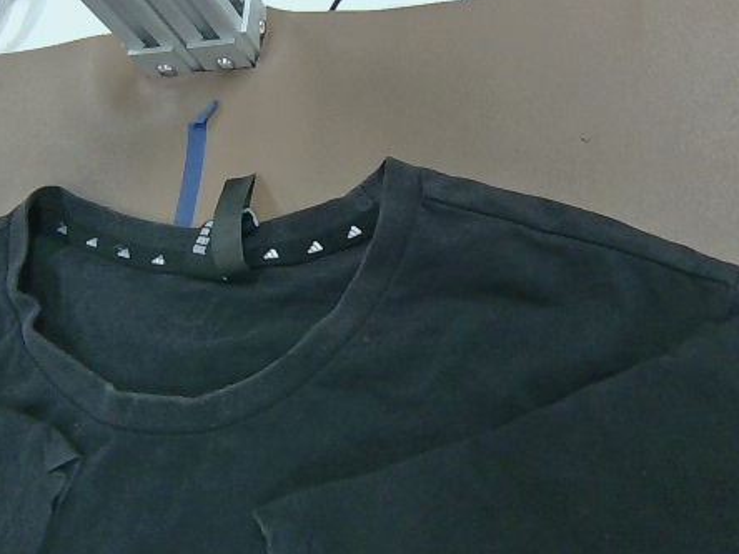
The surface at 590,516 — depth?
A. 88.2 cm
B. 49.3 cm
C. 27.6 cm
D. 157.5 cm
C

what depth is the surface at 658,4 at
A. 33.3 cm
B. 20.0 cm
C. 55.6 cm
A

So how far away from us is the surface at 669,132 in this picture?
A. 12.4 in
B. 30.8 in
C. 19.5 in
A

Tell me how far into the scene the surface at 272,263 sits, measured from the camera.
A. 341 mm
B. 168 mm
A

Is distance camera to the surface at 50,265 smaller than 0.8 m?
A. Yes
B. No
A

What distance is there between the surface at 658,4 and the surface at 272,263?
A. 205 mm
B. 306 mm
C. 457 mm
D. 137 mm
A

